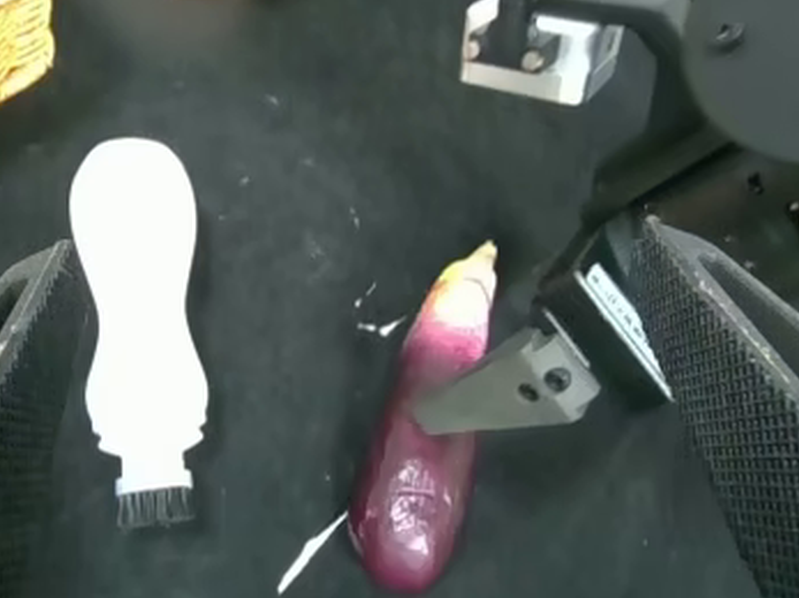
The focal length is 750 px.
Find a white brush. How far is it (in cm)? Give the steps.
Location: (134, 212)
Edge pixels: (126, 138), (159, 523)
Span in the image = √((159 − 126)² + (523 − 138)²) = 386 px
Physical span ≈ 14.9 cm
Depth = focal length × physical span ÷ span in the image = 750 × 14.9 ÷ 386 = 29.0 cm
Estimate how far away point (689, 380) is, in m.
0.11
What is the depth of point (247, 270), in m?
0.32
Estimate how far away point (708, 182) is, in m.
0.21
